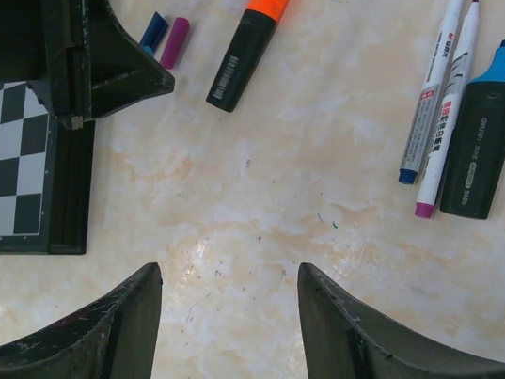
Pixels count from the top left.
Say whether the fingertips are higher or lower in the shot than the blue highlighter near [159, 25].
lower
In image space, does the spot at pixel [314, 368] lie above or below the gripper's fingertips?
below
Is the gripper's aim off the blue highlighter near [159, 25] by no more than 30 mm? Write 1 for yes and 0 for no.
0
